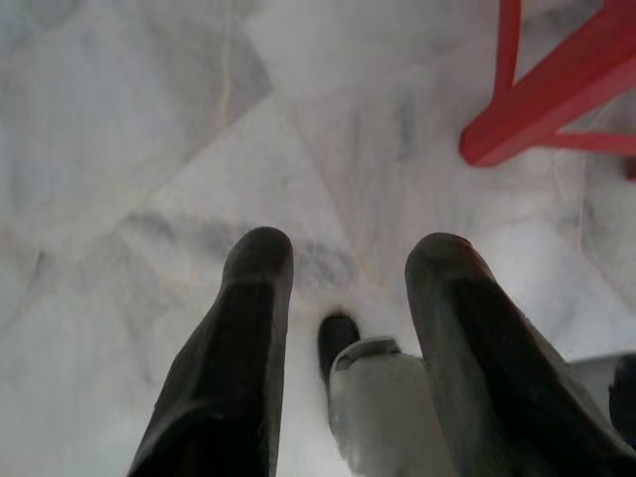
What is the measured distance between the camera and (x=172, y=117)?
66.4 centimetres

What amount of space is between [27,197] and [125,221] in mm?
170

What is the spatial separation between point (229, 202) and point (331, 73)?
0.908ft

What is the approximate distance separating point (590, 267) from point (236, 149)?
2.053 feet

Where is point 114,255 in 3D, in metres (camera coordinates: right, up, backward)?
(-0.344, -0.031, -0.654)

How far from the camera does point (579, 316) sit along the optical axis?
66.1 centimetres

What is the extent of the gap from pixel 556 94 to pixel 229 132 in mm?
473

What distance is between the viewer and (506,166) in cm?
66.7

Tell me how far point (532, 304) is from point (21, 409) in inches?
33.59

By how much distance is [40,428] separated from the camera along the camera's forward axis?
63.8cm

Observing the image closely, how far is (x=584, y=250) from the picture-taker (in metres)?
0.67

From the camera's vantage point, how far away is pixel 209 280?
65.2 cm

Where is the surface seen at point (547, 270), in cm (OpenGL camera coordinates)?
(37.4, -5.6, -66.3)

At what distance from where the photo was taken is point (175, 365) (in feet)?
0.21

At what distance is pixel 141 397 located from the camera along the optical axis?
643mm

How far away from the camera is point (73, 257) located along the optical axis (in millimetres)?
653

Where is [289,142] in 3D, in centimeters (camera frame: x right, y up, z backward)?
(-5.6, 15.7, -66.4)

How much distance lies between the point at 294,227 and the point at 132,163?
29.1 cm
